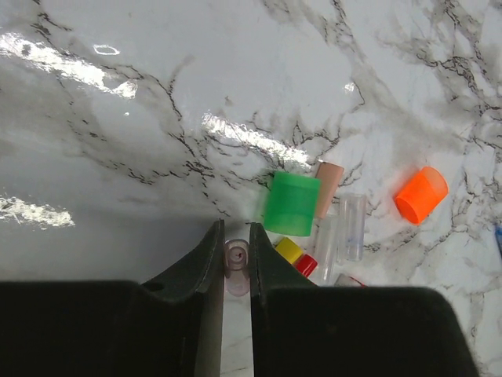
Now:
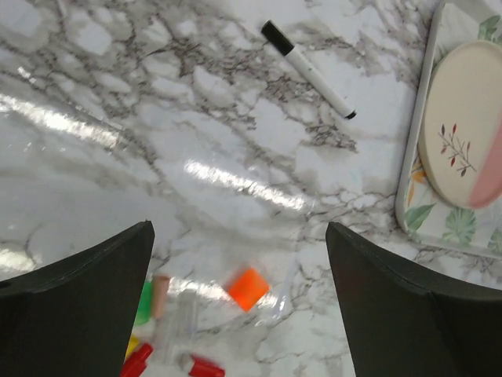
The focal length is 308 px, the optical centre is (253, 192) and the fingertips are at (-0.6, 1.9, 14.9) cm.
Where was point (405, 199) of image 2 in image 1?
out of view
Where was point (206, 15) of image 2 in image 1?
out of view
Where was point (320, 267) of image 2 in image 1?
[483, 180]
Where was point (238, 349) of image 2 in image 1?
[394, 273]
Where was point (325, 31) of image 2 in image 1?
out of view
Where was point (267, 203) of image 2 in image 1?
[446, 82]
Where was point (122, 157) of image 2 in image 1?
out of view
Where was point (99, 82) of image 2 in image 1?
out of view
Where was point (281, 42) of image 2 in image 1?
out of view
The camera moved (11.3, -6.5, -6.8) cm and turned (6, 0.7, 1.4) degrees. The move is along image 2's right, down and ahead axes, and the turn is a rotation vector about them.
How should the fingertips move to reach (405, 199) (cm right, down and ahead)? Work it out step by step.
In image 1: out of view, so can't triangulate
Estimated depth ≈ 34.5 cm
Right of the camera ≈ 17.2 cm
Down from the camera ≈ 0.8 cm
Offset = (right, down, depth) - fingertips = (17.2, 0.8, 34.5) - (-0.6, 1.9, 14.9) = (17.8, -1.1, 19.6) cm
Would closing now pinch that exact spot? no
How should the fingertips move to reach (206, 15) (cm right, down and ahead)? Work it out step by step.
In image 1: out of view, so can't triangulate
Estimated depth ≈ 24.3 cm
Right of the camera = (x - centre x) · depth / focal length = (206 - 253) · 24.3 / 308 = -3.7 cm
Down from the camera = (y - centre y) · depth / focal length = (15 - 192) · 24.3 / 308 = -14.0 cm
Offset = (right, down, depth) - fingertips = (-3.7, -14.0, 24.3) - (-0.6, 1.9, 14.9) = (-3.1, -15.9, 9.4) cm
Would closing now pinch that exact spot? no
